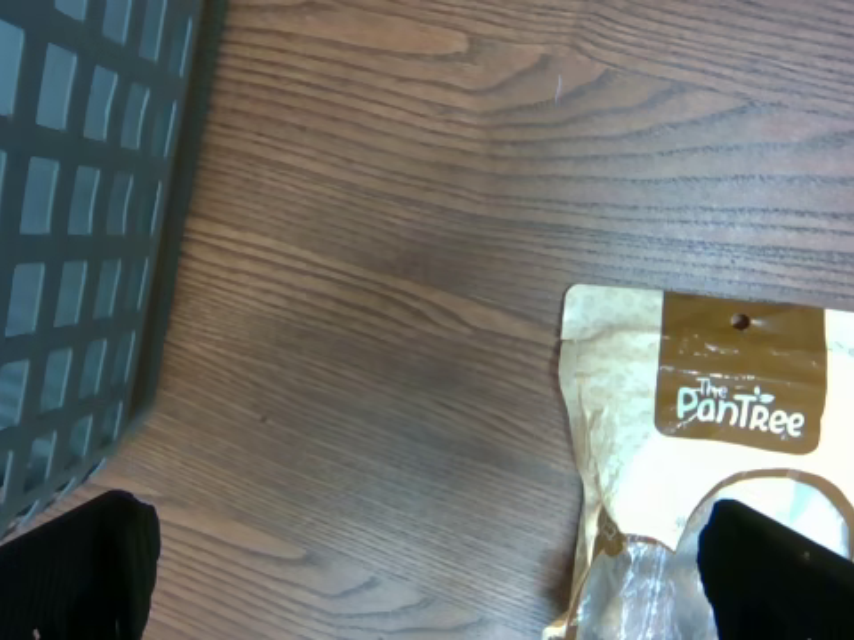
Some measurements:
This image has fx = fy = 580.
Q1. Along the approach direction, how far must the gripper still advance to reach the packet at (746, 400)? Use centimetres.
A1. Around 13.6 centimetres to go.

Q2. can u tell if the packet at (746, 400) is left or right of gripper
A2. Right.

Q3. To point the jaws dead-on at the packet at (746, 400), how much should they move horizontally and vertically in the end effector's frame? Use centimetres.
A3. Shift 13.9 centimetres right and 6.7 centimetres down.

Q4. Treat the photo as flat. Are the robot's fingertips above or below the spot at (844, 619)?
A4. In the photo, the robot's fingertips are above the spot at (844, 619).

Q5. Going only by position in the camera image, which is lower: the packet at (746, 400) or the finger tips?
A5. In the camera image, the finger tips appear lower than the packet at (746, 400).

